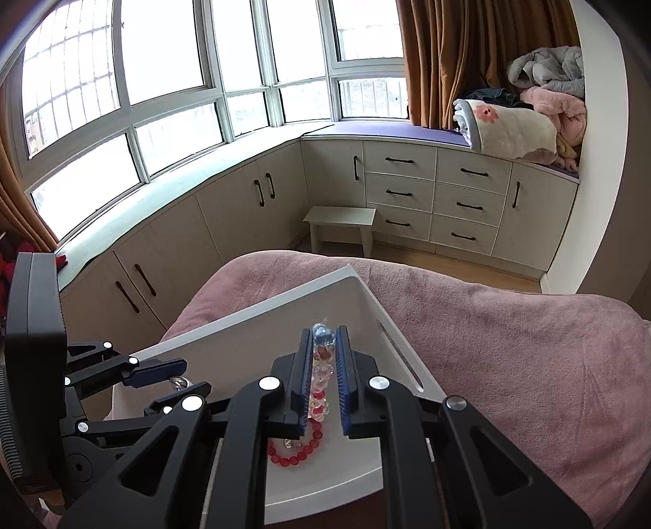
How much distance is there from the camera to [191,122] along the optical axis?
121.5 centimetres

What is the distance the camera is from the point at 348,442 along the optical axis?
0.204 meters

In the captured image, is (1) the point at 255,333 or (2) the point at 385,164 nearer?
(1) the point at 255,333

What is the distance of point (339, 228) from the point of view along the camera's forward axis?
4.221ft

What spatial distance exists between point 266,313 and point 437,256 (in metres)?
1.265

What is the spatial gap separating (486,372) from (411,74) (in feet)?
5.162

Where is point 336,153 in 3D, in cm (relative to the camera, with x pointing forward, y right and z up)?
(117.4, 5.7, 59.4)

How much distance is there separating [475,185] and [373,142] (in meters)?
0.516

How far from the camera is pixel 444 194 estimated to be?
3.439ft

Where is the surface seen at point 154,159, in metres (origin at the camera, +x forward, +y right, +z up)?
(1.084, -0.983, 0.636)

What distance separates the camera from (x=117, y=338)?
0.572 meters

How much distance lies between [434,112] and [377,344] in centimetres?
147.0

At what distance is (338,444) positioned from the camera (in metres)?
0.205

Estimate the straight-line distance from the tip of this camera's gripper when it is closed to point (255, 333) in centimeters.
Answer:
12.3

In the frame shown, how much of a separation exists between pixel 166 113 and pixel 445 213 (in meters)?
1.626

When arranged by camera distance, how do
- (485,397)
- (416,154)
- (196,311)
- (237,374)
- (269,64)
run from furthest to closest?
(269,64)
(416,154)
(196,311)
(237,374)
(485,397)

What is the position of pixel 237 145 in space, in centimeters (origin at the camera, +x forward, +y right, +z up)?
(130.6, -52.8, 75.6)

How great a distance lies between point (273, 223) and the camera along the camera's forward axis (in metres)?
1.204

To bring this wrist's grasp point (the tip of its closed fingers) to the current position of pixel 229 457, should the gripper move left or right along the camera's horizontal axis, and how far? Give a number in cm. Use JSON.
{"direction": "left", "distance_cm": 2.5}

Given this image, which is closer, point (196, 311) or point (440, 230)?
point (196, 311)

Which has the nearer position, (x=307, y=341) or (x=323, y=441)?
(x=307, y=341)

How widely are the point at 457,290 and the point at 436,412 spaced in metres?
0.265

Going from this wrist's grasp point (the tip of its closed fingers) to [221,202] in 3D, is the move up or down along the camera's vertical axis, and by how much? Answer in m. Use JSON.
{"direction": "up", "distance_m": 0.299}

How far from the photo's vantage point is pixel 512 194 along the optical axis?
0.861m

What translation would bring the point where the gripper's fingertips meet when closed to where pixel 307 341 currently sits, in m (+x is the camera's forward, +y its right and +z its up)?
(-0.019, -0.009, 0.004)

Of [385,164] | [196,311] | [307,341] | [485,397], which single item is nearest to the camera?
[307,341]

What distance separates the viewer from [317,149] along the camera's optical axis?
1203mm
